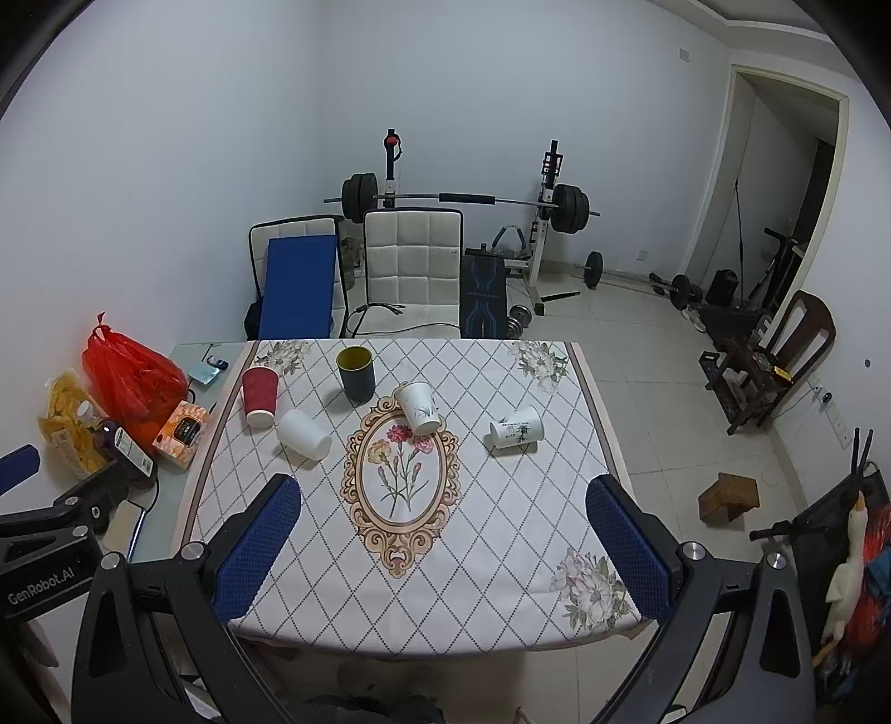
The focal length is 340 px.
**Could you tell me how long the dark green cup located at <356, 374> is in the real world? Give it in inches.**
about 5.0in

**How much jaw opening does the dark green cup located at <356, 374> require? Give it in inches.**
about 2.8in

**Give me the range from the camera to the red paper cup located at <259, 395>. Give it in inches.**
about 25.8in

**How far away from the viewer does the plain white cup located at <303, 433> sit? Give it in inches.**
about 23.9in

